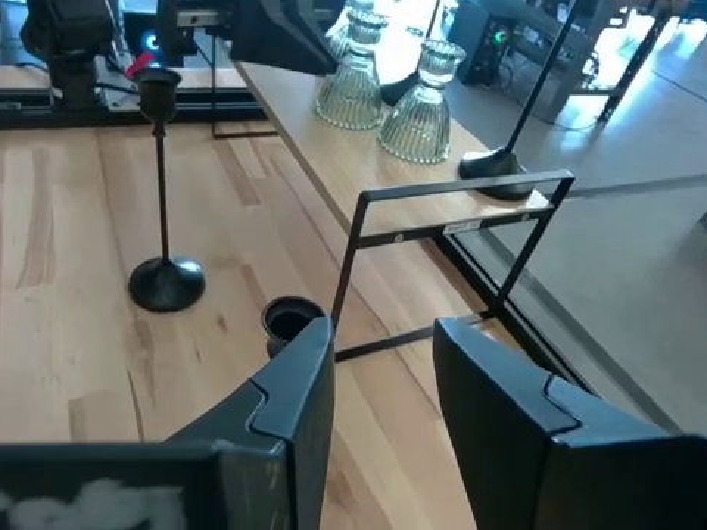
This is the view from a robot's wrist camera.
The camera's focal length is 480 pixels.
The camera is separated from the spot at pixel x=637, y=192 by 277.1 centimeters.
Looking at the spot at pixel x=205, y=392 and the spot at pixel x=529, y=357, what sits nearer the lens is the spot at pixel x=205, y=392.
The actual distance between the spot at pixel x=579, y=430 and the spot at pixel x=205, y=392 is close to 36.4 centimeters.
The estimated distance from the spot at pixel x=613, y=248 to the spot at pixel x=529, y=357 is 210.1 centimeters.
